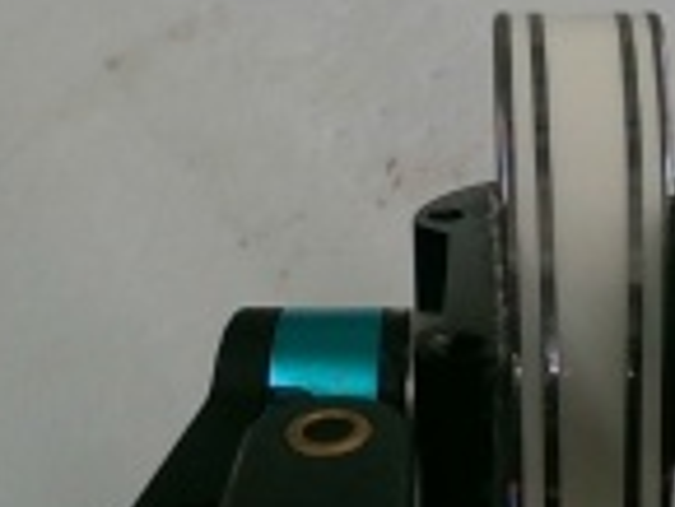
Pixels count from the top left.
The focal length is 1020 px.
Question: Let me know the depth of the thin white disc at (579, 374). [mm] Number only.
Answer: 84

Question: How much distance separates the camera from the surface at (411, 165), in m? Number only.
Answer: 0.208

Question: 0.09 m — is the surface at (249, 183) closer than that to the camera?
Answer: No

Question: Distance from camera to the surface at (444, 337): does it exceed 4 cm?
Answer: Yes

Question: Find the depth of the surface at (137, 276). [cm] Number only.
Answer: 20.4

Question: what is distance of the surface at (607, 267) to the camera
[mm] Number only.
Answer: 84

